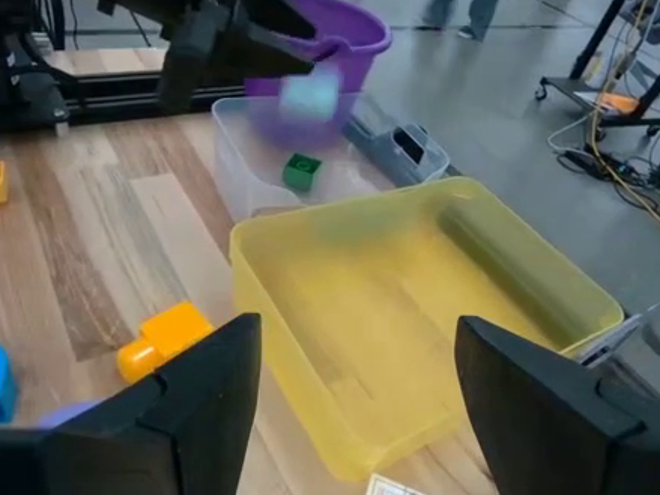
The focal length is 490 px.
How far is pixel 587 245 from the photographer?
2120mm

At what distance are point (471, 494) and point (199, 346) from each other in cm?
28.8

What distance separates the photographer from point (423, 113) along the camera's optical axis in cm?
273.0

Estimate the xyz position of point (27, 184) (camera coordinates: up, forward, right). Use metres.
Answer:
(0.056, 0.425, -0.269)

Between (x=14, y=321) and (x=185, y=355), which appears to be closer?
(x=185, y=355)

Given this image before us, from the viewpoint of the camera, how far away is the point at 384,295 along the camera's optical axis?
16.67 inches

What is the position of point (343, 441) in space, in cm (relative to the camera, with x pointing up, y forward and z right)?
(-10.7, 27.0, 0.7)

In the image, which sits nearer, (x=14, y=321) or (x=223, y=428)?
(x=223, y=428)

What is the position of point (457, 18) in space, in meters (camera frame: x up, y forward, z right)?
(1.858, 4.006, 1.035)

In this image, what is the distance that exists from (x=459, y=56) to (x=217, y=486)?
12.560 feet

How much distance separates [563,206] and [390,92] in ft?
3.797

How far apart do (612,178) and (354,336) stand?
106.66 inches

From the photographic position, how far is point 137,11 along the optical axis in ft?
1.018

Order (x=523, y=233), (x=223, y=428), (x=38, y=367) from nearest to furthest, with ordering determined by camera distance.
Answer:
1. (x=223, y=428)
2. (x=38, y=367)
3. (x=523, y=233)

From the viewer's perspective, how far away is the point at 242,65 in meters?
0.331

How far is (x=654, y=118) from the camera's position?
3.020m

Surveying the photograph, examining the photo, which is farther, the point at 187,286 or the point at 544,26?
the point at 544,26

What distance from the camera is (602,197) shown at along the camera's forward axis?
8.071ft

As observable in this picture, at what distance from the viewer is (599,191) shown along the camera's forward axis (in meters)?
2.505

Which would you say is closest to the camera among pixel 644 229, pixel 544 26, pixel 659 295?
pixel 659 295

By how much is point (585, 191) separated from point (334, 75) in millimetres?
2368

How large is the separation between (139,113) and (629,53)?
366.6 centimetres

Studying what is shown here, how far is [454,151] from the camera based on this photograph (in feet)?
8.208
